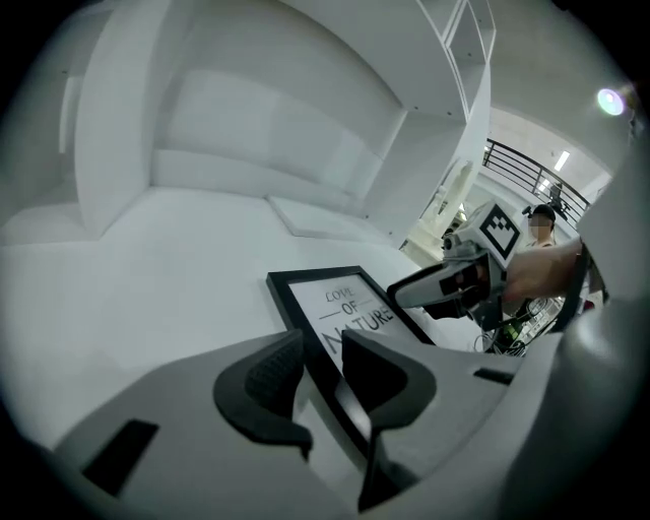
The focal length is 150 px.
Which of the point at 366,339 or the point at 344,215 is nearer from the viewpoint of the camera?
the point at 366,339

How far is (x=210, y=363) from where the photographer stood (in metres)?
0.048

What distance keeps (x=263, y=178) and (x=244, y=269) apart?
300 millimetres

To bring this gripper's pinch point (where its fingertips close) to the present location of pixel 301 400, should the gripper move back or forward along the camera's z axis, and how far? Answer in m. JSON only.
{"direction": "back", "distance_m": 0.021}

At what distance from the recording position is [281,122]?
304mm

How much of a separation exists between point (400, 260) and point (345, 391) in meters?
0.411

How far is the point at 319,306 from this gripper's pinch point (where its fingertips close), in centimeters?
4.6

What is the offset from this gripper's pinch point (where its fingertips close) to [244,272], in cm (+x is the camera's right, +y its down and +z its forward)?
(-9.5, -3.8, 4.6)

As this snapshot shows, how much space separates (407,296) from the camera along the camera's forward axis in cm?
17.1

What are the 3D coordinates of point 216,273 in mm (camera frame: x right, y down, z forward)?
(-109, 15, 137)

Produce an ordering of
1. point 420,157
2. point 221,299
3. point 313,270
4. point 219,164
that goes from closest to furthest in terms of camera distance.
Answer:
point 221,299
point 313,270
point 219,164
point 420,157

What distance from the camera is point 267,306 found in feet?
0.446

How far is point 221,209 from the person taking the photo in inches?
9.70

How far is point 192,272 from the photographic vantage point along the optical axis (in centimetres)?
12.3

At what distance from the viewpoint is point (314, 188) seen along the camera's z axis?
455 mm

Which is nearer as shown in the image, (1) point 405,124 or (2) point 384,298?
(2) point 384,298

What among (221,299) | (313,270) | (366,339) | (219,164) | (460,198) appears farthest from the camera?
(460,198)

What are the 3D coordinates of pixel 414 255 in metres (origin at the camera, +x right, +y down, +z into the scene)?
(0.606, -0.023, 0.939)

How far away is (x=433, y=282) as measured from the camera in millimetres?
155

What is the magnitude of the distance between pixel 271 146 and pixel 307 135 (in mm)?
106

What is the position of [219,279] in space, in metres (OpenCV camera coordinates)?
(-0.102, 0.021, 0.133)

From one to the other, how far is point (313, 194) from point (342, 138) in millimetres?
207

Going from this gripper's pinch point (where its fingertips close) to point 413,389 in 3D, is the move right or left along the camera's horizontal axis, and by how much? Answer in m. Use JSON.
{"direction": "right", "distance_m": 0.022}

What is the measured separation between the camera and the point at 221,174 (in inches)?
11.45

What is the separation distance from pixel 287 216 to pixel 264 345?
0.264 m

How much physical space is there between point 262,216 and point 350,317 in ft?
0.813
